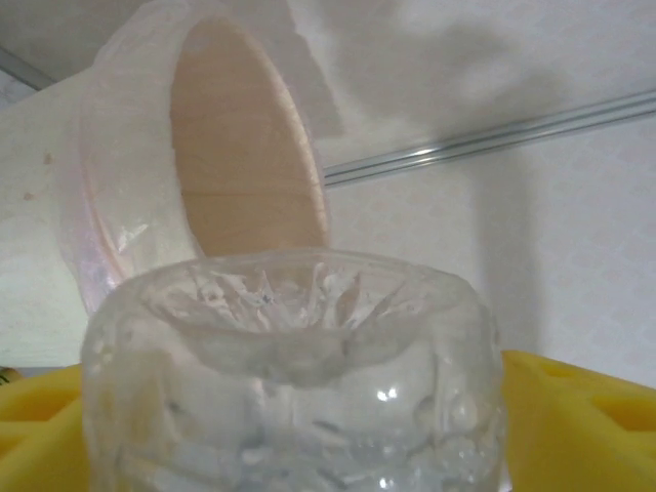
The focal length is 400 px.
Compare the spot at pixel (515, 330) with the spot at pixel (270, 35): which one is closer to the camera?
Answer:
the spot at pixel (270, 35)
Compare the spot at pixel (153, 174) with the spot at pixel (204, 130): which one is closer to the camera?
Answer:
the spot at pixel (153, 174)
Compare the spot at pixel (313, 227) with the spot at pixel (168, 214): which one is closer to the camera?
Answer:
the spot at pixel (168, 214)
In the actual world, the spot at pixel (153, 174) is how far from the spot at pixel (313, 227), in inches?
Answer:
10.1 inches
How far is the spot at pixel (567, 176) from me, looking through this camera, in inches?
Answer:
28.1 inches
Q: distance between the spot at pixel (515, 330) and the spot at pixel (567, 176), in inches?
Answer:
11.5 inches
